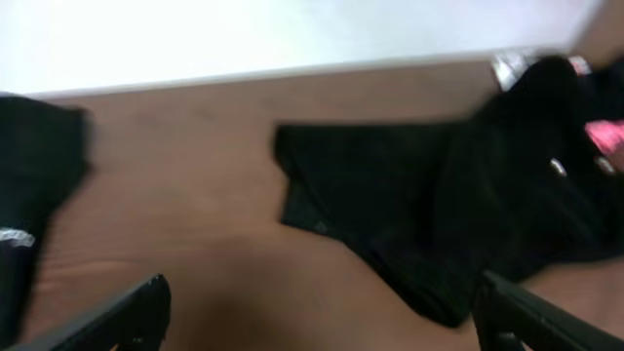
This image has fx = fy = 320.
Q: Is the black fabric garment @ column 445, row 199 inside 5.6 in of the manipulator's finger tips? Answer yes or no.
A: no
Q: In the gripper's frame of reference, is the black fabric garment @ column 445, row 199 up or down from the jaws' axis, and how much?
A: down by 4.9 in
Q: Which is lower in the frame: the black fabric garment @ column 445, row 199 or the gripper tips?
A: the gripper tips
